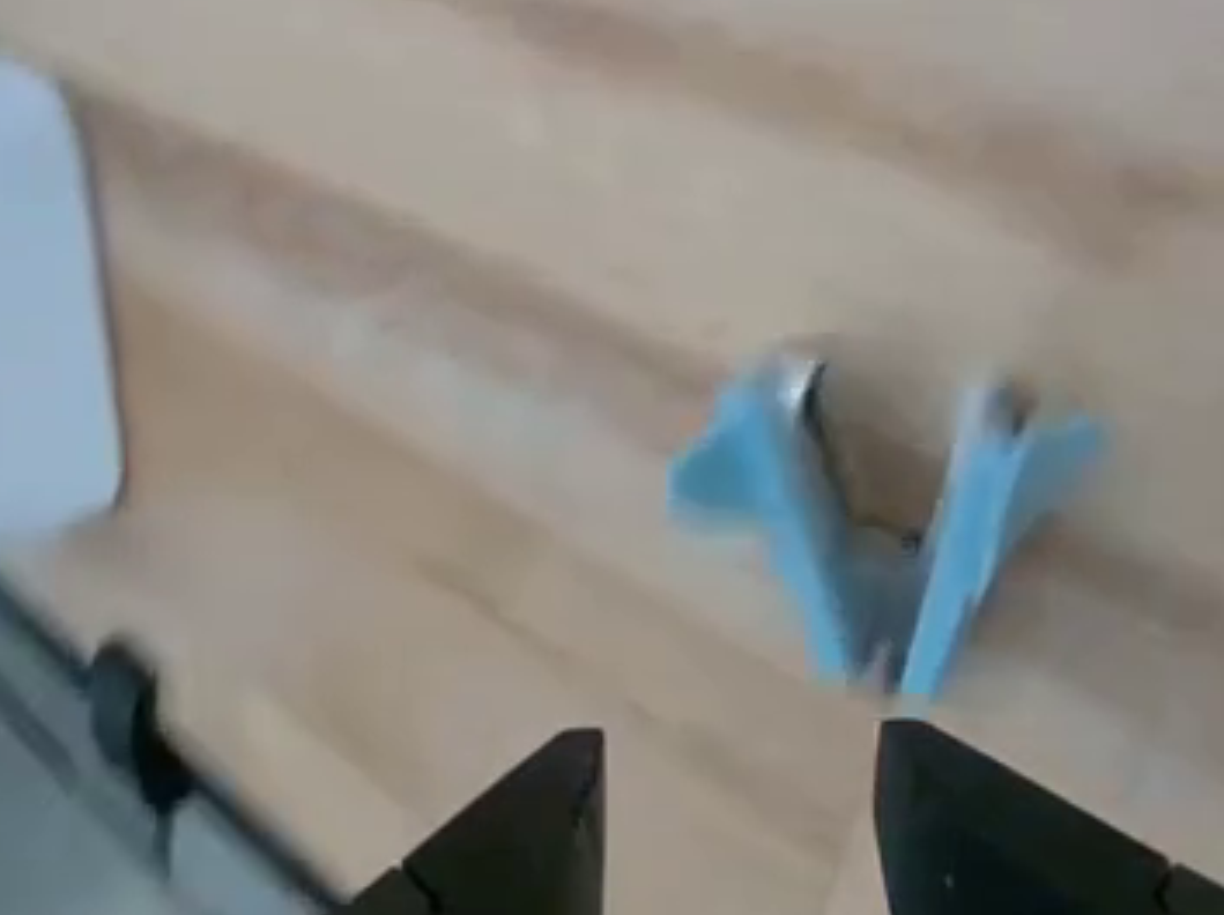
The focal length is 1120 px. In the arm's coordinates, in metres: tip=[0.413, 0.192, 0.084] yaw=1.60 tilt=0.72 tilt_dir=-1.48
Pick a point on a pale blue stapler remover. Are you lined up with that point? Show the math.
Pale blue stapler remover: pixel (882, 590)
Going straight down, the gripper lands at: (1002, 582)
Error right in the image ≈ -0.021 m
Error up in the image ≈ -0.009 m
Image right, in the arm's axes = (cos(yaw), sin(yaw)) = (cos(1.60), sin(1.60)) = (-0.029, 1.000)
Image up, in the arm's axes = (-sin(yaw), cos(yaw)) = (-1.000, -0.029)
Move = error right × image right + error up × image up = -0.021 × (-0.029, 1.000) + (-0.009) × (-1.000, -0.029) = (0.010, -0.021) m
New position = tip + move = (0.413, 0.192) + (0.010, -0.021) = (0.423, 0.171) m
Length of the move = √(0.010² + (-0.021)²) = 0.023 m
Lined up (within 0.02 m)? 0.023 ≥ 0.02, so no
